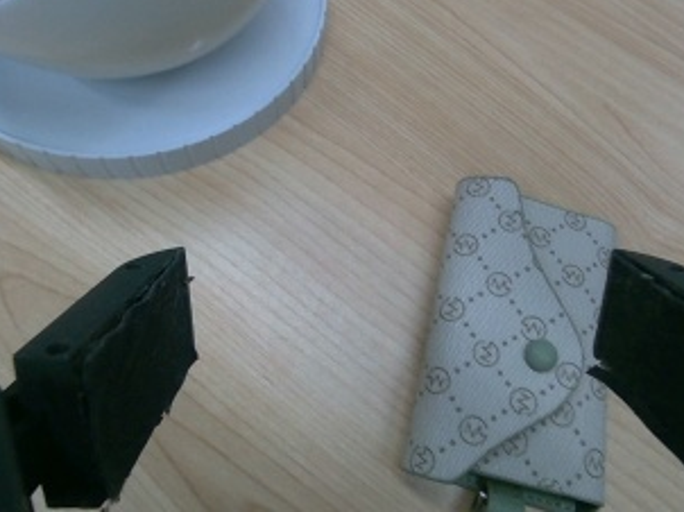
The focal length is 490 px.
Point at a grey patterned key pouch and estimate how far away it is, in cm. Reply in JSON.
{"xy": [506, 440], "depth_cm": 14.6}
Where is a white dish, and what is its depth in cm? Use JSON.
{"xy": [148, 125], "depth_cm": 18.6}
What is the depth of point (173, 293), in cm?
8.6
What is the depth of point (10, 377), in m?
0.162
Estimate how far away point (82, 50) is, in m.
0.145
